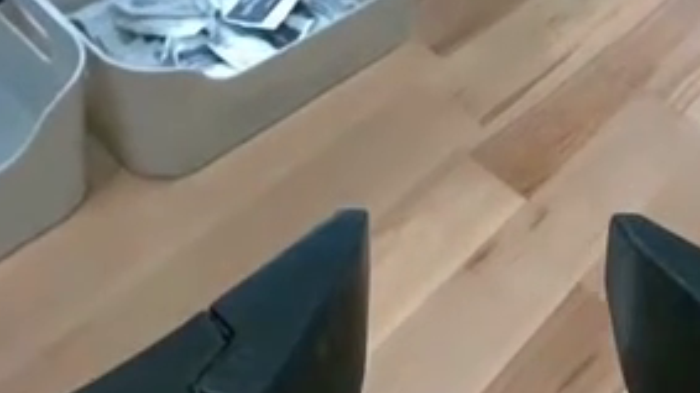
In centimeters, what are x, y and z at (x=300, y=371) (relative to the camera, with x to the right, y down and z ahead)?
(-0.4, 1.5, 7.2)

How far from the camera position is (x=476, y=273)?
14.46 inches

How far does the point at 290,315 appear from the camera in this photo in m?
0.076

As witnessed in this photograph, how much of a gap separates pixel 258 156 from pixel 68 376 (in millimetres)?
130

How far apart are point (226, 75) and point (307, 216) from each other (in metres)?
0.077

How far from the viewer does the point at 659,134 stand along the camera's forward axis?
43.2 cm

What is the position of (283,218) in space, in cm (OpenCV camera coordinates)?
(-3.0, 0.9, 37.4)

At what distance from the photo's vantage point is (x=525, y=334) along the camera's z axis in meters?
0.352

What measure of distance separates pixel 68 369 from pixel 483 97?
0.244 metres

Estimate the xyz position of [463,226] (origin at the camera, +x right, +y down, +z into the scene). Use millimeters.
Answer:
(55, 14, 383)

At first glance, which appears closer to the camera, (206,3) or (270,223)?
(270,223)

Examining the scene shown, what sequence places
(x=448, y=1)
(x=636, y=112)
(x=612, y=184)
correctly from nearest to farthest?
(x=612, y=184) < (x=636, y=112) < (x=448, y=1)

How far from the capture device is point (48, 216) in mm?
350

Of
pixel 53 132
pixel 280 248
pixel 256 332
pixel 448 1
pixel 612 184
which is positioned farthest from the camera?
pixel 448 1

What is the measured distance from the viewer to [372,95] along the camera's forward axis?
1.399 ft

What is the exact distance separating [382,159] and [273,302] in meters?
0.325

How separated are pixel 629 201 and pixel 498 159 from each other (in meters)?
0.070

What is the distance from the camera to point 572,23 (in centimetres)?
48.1

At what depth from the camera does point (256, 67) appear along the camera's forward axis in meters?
0.352

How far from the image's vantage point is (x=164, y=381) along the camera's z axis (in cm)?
6.4

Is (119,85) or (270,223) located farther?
(270,223)

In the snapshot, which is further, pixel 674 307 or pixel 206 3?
pixel 206 3

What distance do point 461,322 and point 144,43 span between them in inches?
8.20
